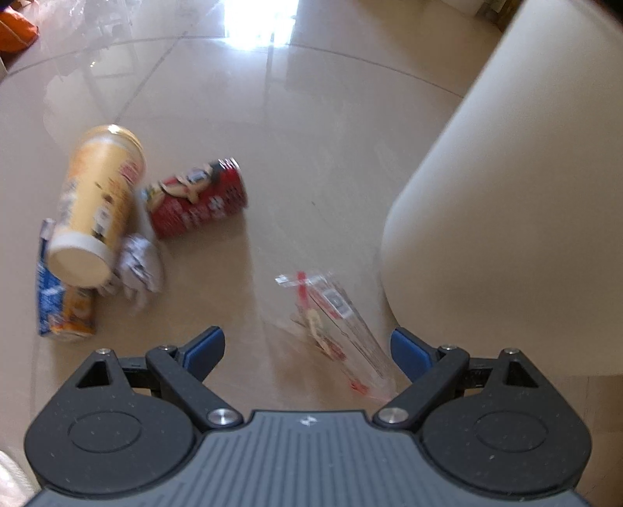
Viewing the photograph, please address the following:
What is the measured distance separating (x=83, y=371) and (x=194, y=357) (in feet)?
0.143

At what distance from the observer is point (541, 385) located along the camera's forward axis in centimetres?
6.2

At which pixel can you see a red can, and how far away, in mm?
(198, 201), 225 mm

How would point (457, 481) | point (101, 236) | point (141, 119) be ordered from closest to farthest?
1. point (457, 481)
2. point (101, 236)
3. point (141, 119)

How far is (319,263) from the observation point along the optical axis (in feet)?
0.862

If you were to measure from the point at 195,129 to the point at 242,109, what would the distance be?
2.48 inches

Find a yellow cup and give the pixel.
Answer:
(95, 210)

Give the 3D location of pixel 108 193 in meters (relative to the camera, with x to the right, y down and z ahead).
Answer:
(-0.150, -0.052, 0.174)

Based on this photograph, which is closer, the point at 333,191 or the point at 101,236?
the point at 101,236

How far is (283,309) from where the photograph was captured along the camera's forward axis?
0.802 feet

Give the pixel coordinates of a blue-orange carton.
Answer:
[58, 307]

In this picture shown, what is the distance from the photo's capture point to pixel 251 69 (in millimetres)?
335

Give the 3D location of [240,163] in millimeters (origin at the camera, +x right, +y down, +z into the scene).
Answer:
(-71, -102, 281)

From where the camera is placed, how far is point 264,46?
360 millimetres

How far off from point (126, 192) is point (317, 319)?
194 millimetres

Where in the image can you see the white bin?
[506, 218]

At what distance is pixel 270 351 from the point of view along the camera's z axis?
0.231 m

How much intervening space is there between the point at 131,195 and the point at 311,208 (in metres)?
0.170

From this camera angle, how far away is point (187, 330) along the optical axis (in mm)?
224

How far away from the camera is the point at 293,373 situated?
0.229m

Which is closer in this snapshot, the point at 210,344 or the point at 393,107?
the point at 210,344

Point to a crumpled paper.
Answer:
[138,267]
